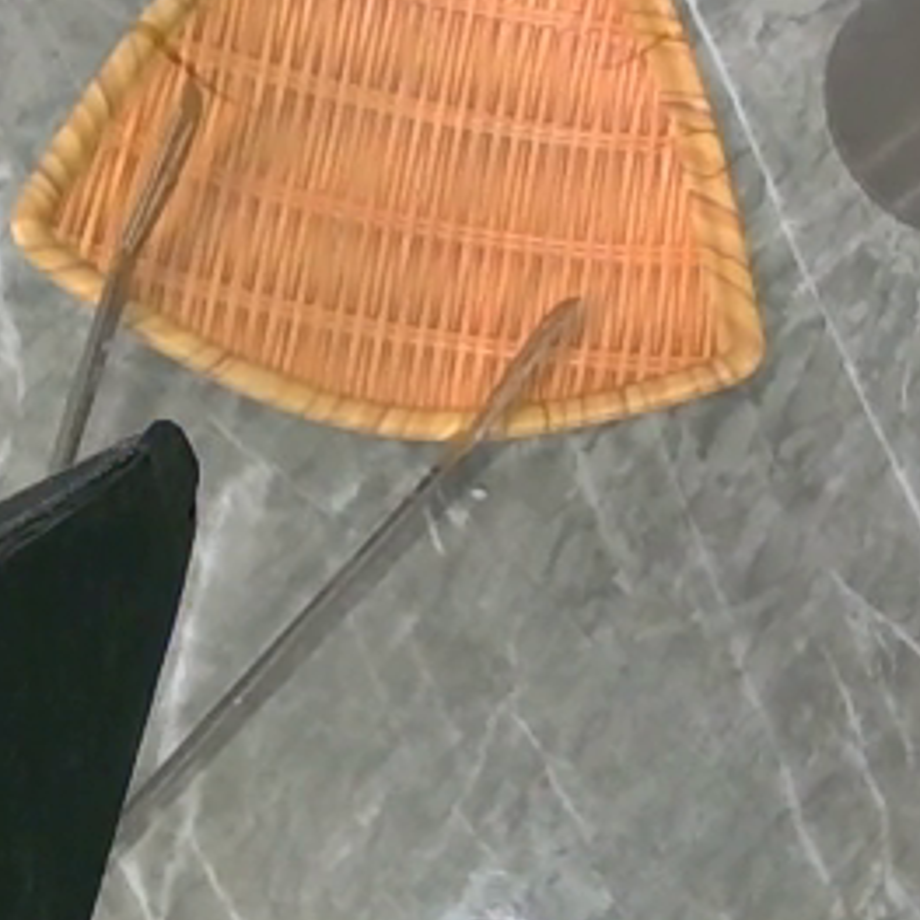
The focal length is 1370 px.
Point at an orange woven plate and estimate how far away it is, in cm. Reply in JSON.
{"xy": [456, 134], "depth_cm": 46.7}
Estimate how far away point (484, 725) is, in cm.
43.7
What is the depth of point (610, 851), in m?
0.44
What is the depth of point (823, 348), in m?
0.49
